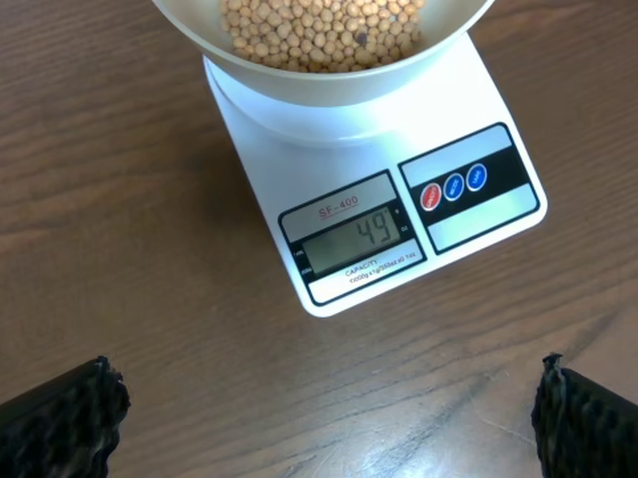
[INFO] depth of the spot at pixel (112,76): 27.5 cm
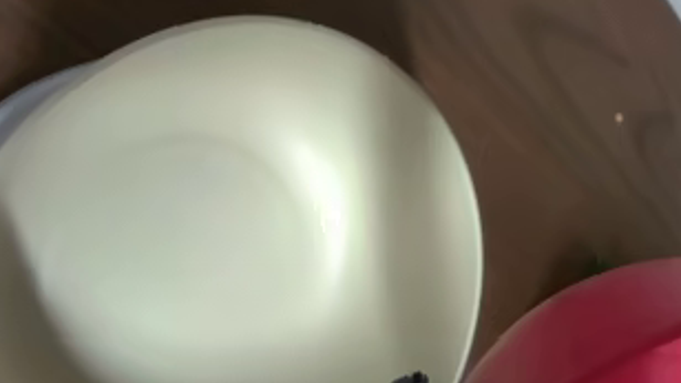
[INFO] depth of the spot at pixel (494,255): 41.1 cm
